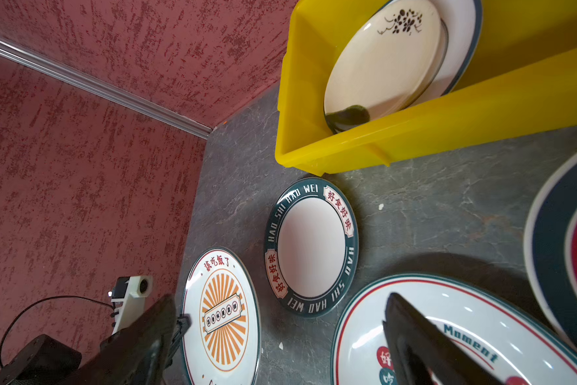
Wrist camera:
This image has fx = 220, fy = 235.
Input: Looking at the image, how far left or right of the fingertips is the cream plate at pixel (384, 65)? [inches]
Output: Right: 5 inches.
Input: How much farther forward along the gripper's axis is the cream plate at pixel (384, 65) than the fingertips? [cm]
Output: 25 centimeters.
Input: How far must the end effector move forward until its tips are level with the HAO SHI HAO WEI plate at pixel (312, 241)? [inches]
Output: 8 inches.
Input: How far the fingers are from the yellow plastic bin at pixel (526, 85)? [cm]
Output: 17 centimeters.
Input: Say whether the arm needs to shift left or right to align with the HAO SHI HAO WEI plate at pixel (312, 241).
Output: Right.
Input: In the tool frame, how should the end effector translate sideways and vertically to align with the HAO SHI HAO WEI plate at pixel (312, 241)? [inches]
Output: Right: 2 inches and down: 5 inches.
